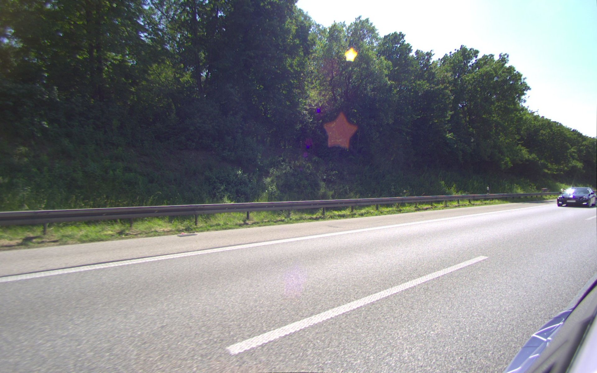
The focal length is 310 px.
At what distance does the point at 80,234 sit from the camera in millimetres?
8150

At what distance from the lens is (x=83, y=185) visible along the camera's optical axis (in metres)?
11.9

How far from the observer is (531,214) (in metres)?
15.6

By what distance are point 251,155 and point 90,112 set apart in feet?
28.5

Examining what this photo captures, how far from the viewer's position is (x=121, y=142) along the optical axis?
49.7 feet

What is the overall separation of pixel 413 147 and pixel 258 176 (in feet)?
64.5

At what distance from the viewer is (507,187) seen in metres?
38.8

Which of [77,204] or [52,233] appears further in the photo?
[77,204]

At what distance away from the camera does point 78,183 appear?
11814 millimetres

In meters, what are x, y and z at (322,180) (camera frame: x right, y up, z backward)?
(1.87, 0.13, -20.68)

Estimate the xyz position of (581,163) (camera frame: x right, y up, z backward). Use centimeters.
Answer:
(6970, 450, -7493)

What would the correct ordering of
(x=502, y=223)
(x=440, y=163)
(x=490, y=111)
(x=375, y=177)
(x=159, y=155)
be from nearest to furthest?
(x=502, y=223) → (x=159, y=155) → (x=375, y=177) → (x=440, y=163) → (x=490, y=111)

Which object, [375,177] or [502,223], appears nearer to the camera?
[502,223]

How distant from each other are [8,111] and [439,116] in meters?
33.0

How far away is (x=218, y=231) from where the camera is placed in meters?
9.64

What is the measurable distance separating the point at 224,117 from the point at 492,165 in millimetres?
43096

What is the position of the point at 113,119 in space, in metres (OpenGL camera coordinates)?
(-8.95, 3.04, -15.29)

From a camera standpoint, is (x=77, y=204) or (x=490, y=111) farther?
(x=490, y=111)

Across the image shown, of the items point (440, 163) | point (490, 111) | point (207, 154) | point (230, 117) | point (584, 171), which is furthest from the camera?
point (584, 171)

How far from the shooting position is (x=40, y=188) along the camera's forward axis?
11053mm

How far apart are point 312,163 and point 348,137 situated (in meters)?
6.06

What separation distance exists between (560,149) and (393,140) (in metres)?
44.9

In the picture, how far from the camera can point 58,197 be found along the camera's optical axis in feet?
35.6
